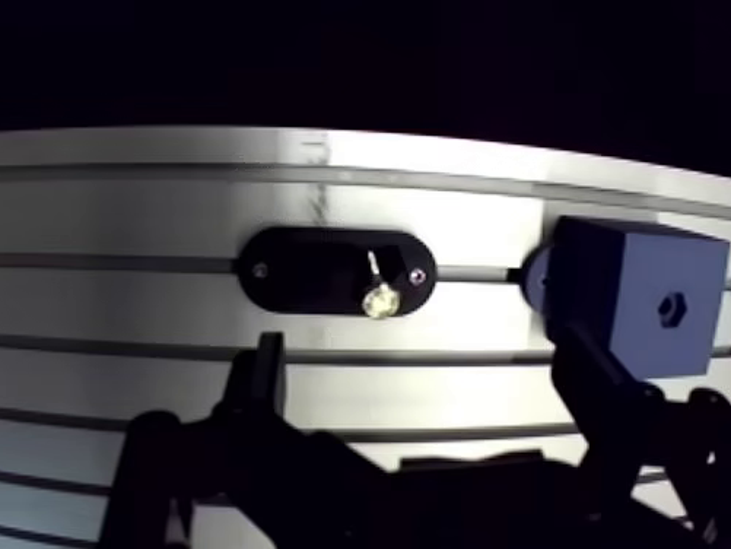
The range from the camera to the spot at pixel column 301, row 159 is 285 mm.
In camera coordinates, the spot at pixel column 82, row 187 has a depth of 272 mm.
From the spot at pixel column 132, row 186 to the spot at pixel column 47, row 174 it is 54 mm.
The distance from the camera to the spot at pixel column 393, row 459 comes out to 330 mm.
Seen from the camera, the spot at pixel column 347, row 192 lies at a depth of 292 mm.
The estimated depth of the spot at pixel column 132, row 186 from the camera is 276 mm.
